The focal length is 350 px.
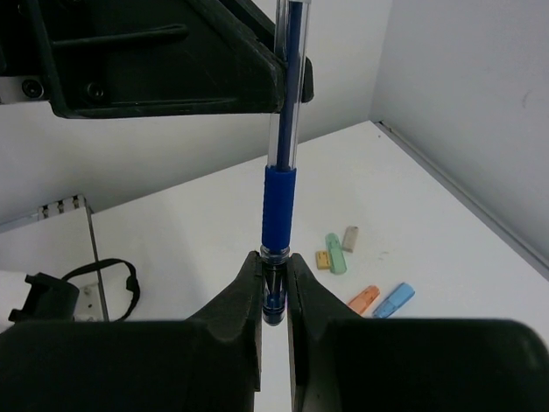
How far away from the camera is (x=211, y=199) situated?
28.75 inches

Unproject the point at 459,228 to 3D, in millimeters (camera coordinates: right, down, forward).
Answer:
(360, 44, 658)

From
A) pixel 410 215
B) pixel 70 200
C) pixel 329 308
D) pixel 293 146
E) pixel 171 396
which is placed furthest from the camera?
pixel 70 200

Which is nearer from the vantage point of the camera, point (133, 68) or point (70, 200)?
point (133, 68)

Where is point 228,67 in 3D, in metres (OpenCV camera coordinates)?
(-0.013, -0.039, 0.098)

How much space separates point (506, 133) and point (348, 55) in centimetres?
39.9

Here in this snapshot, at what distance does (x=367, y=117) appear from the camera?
1015mm

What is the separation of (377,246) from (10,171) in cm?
72.3

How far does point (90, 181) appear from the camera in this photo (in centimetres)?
76.6

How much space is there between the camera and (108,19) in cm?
11.4

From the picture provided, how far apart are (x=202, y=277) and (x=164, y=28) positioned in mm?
541

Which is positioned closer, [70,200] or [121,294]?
[121,294]

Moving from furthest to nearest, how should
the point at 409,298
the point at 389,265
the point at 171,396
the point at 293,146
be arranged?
1. the point at 389,265
2. the point at 409,298
3. the point at 293,146
4. the point at 171,396

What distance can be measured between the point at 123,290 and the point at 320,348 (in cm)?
62.6

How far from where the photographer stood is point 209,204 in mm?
721

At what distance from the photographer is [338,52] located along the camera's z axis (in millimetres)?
816

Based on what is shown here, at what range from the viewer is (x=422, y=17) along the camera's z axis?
724mm

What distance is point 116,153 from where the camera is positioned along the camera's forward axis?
74.8 centimetres

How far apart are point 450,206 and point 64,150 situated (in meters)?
0.788

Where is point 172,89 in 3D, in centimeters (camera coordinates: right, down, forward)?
(-3.3, -3.7, 11.1)

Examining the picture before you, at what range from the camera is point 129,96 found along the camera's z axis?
0.394ft

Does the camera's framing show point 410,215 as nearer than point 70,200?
Yes

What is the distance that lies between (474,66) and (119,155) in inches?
29.38
